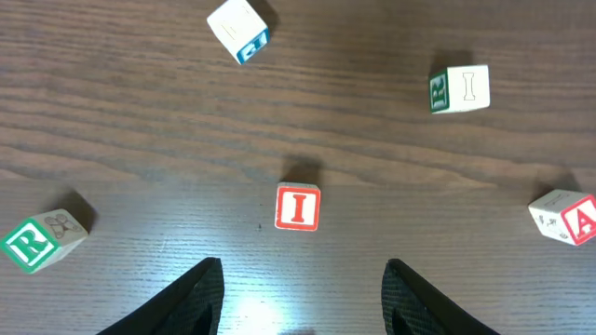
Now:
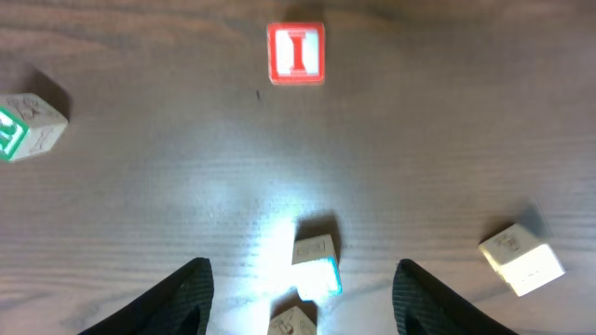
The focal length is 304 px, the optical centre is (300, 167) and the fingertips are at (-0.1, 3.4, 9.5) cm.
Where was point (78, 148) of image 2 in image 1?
[90, 258]
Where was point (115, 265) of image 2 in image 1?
out of view
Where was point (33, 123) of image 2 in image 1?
[63, 241]
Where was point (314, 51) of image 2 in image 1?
[311, 207]
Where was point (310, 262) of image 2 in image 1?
out of view
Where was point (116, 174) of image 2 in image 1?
[120, 284]
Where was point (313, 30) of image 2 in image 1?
[312, 193]
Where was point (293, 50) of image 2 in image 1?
[295, 206]
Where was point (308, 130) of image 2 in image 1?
[298, 259]
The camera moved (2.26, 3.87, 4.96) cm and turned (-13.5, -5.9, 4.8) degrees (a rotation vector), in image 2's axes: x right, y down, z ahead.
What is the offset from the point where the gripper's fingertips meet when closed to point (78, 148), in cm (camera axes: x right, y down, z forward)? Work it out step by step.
Match in image 1: (90, 258)
Lens distortion: small
With the camera's turn undone = (90, 258) rotated by (13.5, 5.9, -4.8) degrees = (146, 195)
Parallax in x = 146 - 78 = 68 px
Pixels from centre = 146 - 300 = -154 px
Depth = (focal length × move right - pixels from centre × move ahead) / parallax = (304 × 2.26 - (-154) × 4.96) / 68 = (687.04 - (-763.84)) / 68 = 1450.88 / 68 = 21.3 cm
Right of the camera ≈ -15.8 cm
Down from the camera ≈ -1.4 cm
From the fingertips = (right, down, depth) - fingertips = (-15.8, -1.4, 21.3) - (-0.1, 3.4, 9.5) = (-15.7, -4.8, 11.8) cm
If I closed now, would that point be between the fingertips? no
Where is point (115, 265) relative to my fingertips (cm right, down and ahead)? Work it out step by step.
Match in image 1: out of view, so can't triangulate
Depth ≈ 24.0 cm
Right of the camera ≈ -14.9 cm
Down from the camera ≈ 7.8 cm
From the fingertips = (right, down, depth) - fingertips = (-14.9, 7.8, 24.0) - (-0.1, 3.4, 9.5) = (-14.8, 4.4, 14.5) cm
If I closed now, would that point be between the fingertips? no
